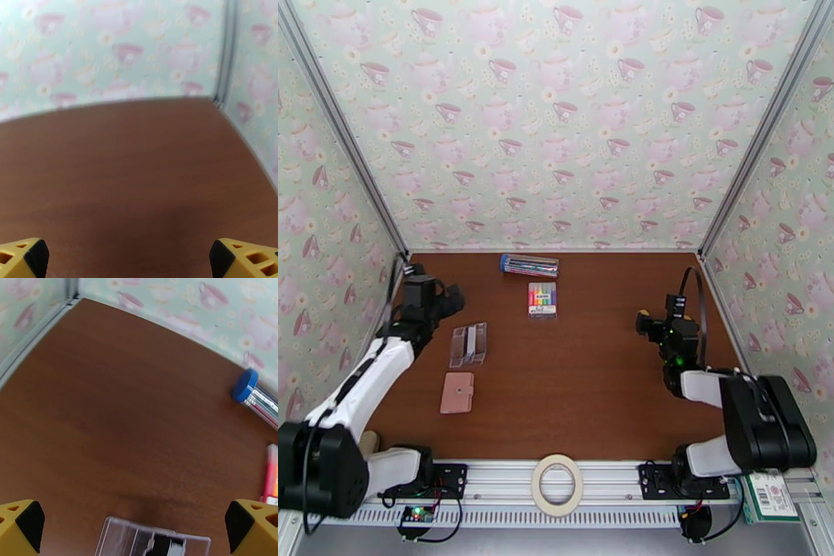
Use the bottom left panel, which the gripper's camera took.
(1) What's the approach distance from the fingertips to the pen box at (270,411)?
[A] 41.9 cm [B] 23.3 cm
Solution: B
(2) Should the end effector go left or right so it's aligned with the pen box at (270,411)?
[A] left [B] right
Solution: B
